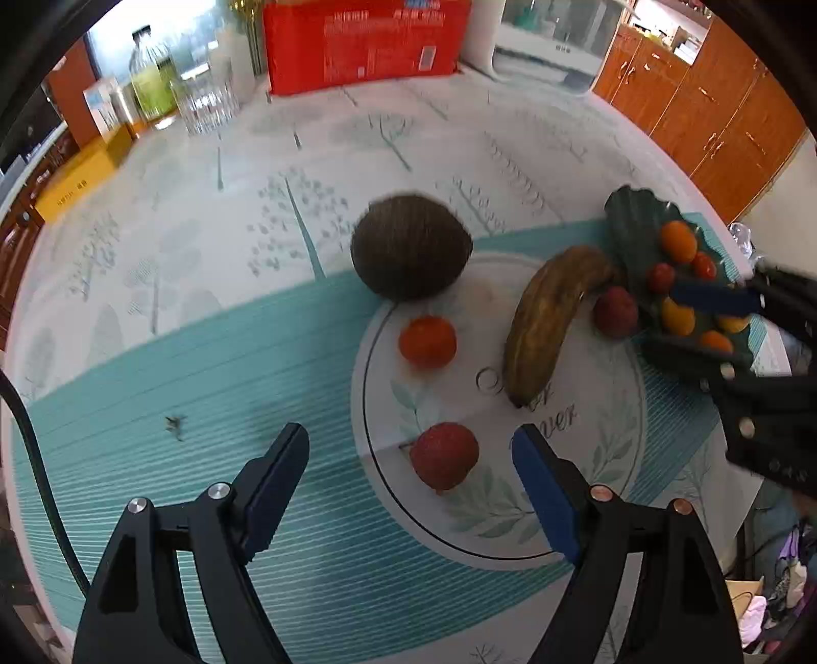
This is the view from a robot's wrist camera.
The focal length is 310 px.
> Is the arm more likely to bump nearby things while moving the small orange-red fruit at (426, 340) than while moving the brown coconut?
No
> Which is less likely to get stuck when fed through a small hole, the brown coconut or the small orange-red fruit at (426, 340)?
The small orange-red fruit
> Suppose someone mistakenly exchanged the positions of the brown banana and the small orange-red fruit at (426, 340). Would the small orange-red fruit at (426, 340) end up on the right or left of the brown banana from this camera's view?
Right
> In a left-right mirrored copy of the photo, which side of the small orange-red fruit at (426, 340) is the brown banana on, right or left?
Left
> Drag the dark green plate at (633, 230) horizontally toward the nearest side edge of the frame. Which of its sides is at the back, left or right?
Left
